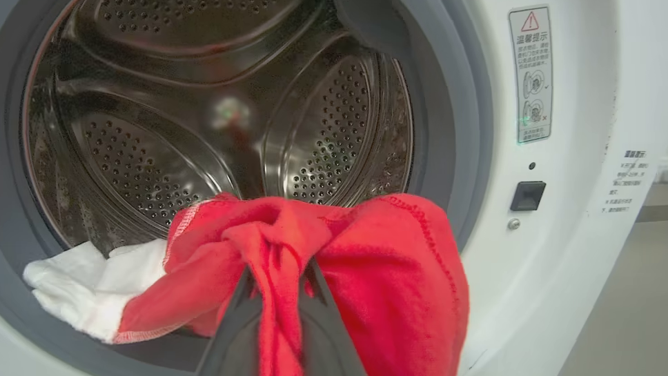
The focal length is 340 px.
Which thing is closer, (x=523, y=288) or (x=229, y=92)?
(x=523, y=288)

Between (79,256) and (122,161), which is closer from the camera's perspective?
(79,256)

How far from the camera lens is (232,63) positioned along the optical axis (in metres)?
0.49

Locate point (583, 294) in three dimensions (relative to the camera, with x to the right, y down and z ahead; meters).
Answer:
(0.209, 0.090, 0.291)

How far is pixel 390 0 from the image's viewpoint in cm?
19.7

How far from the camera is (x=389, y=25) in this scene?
0.22m

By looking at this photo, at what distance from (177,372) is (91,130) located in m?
0.42

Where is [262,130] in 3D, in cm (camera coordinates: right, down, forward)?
(-11.5, -9.2, 53.8)

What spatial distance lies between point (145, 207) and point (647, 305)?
1.26m

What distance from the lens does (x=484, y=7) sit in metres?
0.20

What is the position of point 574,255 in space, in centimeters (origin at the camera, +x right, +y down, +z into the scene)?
(18.3, 5.2, 26.8)

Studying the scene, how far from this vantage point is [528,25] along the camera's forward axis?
0.21 m

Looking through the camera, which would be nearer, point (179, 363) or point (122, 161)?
point (179, 363)

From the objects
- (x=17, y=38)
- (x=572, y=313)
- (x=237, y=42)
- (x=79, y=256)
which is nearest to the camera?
(x=17, y=38)

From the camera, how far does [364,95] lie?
547mm

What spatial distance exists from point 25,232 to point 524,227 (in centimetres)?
35.9

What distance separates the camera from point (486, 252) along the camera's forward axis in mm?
267

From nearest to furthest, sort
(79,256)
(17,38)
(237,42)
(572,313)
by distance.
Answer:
1. (17,38)
2. (79,256)
3. (572,313)
4. (237,42)

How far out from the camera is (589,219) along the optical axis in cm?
25.8

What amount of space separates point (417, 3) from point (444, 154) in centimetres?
9.5

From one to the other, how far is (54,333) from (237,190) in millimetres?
378

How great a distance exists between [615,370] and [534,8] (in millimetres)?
850

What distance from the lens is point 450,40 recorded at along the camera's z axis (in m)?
0.20
